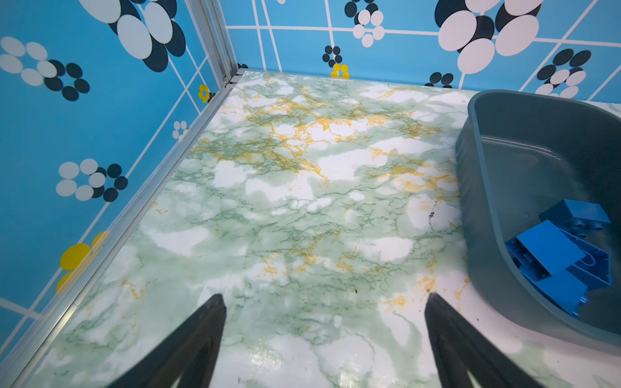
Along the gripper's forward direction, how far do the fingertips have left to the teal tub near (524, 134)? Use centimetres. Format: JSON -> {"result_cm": 21.9}
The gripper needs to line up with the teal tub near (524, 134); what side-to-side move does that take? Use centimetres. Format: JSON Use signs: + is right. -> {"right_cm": 27.0}
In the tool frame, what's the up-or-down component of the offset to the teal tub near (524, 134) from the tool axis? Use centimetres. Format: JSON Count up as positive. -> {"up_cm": 0.8}
